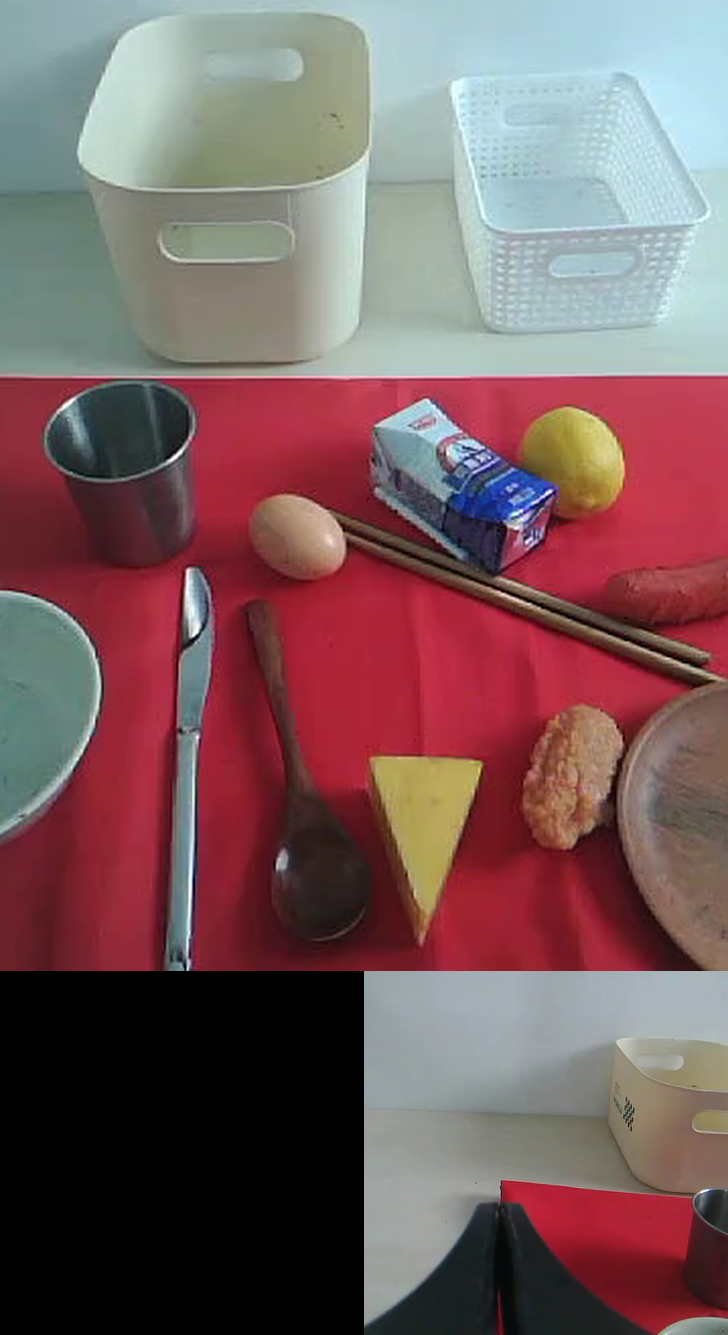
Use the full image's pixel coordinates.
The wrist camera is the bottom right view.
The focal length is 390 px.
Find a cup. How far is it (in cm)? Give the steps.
Location: (722, 1246)
Endpoints: (719, 1189), (719, 1307)
Span in pixels = 1307 - 1189 = 118 px
Actual span ~ 10.0 cm
Depth = focal length * actual span / span in pixels = 390 * 10.0 / 118 = 33.1 cm
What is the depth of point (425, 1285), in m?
0.073
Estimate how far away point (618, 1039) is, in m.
0.635
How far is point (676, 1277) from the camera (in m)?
0.361
